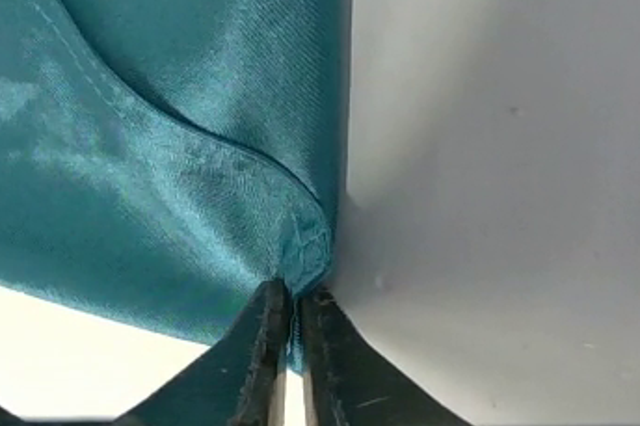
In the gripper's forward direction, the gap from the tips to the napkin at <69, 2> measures 4.8cm.
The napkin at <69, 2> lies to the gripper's left.
